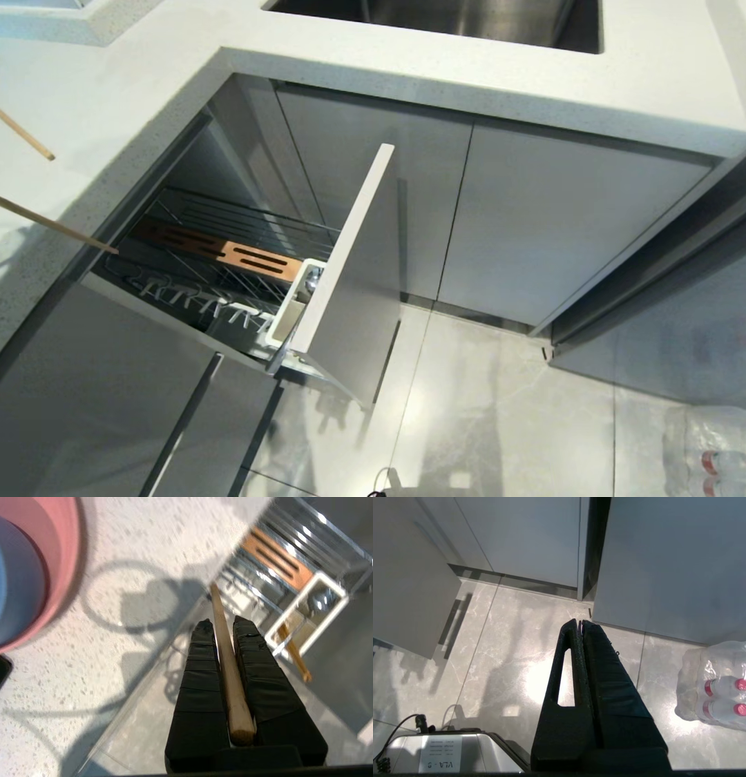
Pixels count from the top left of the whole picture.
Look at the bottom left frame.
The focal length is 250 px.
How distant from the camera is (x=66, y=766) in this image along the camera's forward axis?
255 millimetres

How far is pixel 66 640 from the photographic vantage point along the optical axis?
23.9cm

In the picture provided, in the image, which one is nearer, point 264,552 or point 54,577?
point 54,577

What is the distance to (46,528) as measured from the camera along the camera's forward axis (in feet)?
0.756

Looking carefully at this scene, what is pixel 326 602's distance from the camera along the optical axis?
435 mm

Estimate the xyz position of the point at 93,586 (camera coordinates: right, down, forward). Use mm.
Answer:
(-82, -44, 230)

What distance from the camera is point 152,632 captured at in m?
0.232

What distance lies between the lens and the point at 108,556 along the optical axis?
22.4 cm

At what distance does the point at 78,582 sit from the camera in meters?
0.233

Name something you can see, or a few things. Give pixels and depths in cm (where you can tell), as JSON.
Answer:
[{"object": "cutlery holder", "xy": [307, 613], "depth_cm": 45.4}, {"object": "salmon-pink plate", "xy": [66, 574]}, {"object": "held chopstick", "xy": [226, 664]}, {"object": "desk", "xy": [132, 543]}]

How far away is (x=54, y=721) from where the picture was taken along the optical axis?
0.819ft

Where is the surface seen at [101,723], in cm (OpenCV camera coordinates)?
(-8.1, 8.3, 24.7)

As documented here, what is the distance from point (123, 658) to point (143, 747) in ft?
3.503

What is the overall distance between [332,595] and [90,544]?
40.3 cm

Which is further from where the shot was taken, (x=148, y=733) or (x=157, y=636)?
(x=148, y=733)

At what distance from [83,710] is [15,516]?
0.183 metres

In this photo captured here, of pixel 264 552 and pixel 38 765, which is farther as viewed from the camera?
pixel 264 552

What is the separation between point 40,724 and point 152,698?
910mm
